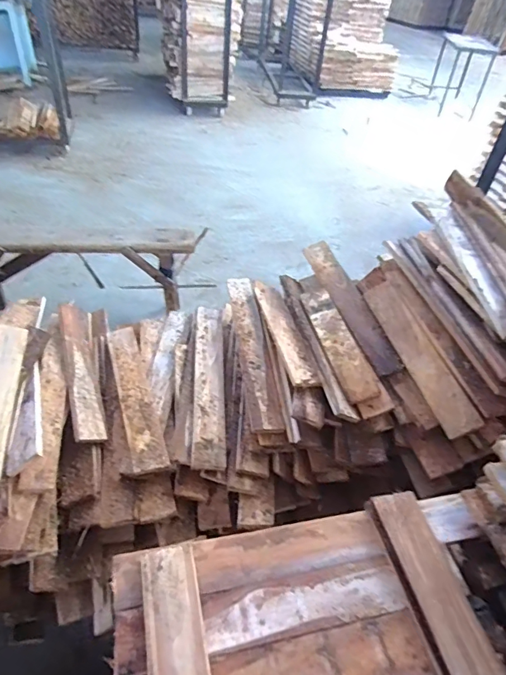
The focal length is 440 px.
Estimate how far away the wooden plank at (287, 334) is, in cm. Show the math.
Edge pixels: (261, 282), (307, 388)
True span ≈ 29.1 cm
Span in the image = √((307 - 261)² + (388 - 282)²) = 116 px
Distance from the camera = focal length × true span / span in the image = 440 × 29.1 / 116 = 110.4 cm
